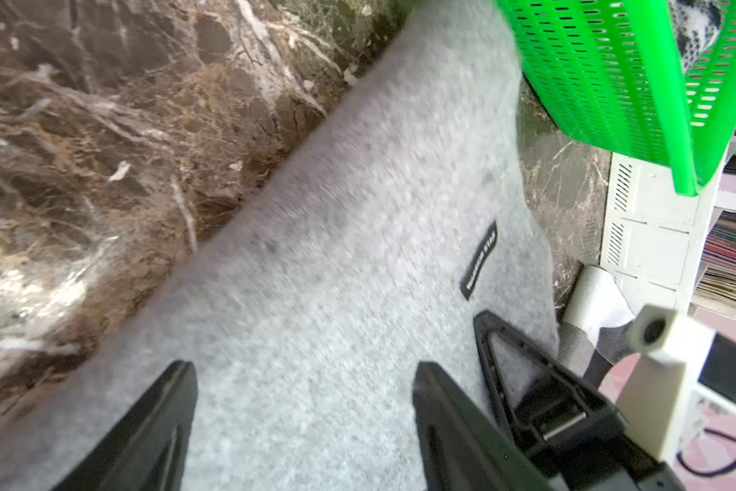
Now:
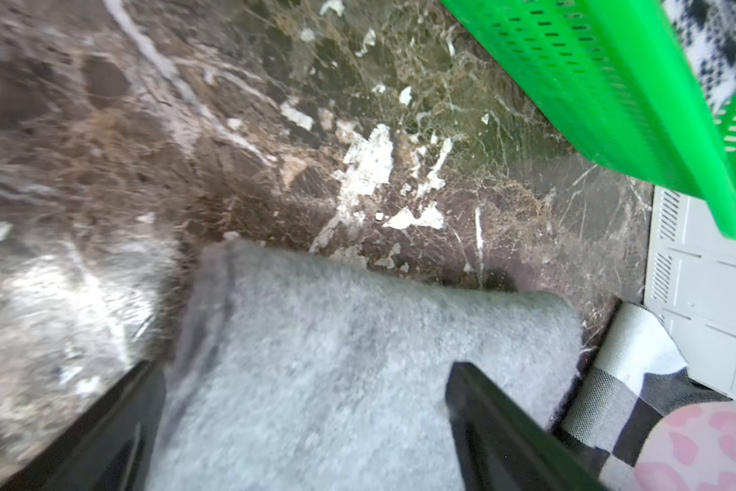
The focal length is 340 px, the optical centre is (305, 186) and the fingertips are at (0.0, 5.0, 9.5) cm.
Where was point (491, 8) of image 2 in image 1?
out of view
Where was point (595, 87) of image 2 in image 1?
[592, 65]
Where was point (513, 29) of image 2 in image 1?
[532, 14]
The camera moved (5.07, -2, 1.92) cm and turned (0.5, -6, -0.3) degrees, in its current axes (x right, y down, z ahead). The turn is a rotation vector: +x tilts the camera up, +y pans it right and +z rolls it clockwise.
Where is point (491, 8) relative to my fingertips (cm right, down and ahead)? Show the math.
Same point in image 1: out of view, so can't triangulate
Depth by eye ≈ 15.2 cm
Right of the camera ≈ 8.4 cm
Down from the camera ≈ -7.5 cm
From the fingertips = (right, down, depth) − fingertips = (8.4, -7.5, 15.2) − (0.0, 5.0, 9.5) = (8.4, -12.5, 5.7) cm
Would closing now pinch that exact spot? no
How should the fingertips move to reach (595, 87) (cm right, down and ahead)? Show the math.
Same point in image 1: (592, 65)
Lens distortion: small
With the camera's turn undone = (592, 65) rotated by (-0.5, 6, 0.3) degrees = (659, 58)
Disparity in x = 659 − 595 = 64 px
Pixels from centre = 659 − 305 = 354 px
Depth = (focal length × move right − pixels from centre × move ahead) / disparity = (340 × 5.07 − 354 × 1.92) / 64 = (1723.8 − 679.68) / 64 = 1044.12 / 64 = 16.3 cm
Right of the camera ≈ 14.0 cm
Down from the camera ≈ -4.5 cm
From the fingertips = (right, down, depth) − fingertips = (14.0, -4.5, 16.3) − (0.0, 5.0, 9.5) = (14.0, -9.5, 6.8) cm
Would closing now pinch that exact spot? no
